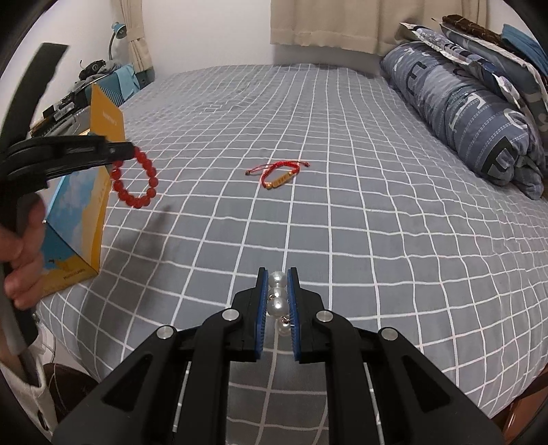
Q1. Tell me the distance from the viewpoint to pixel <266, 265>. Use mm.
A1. Approx. 220 mm

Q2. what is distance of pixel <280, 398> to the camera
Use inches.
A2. Approx. 5.0 in

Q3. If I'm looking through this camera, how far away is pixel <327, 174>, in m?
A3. Approx. 0.323 m

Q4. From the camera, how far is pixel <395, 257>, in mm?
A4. Approx. 222 mm

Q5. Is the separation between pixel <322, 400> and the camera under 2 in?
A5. Nope

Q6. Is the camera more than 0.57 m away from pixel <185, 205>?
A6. Nope

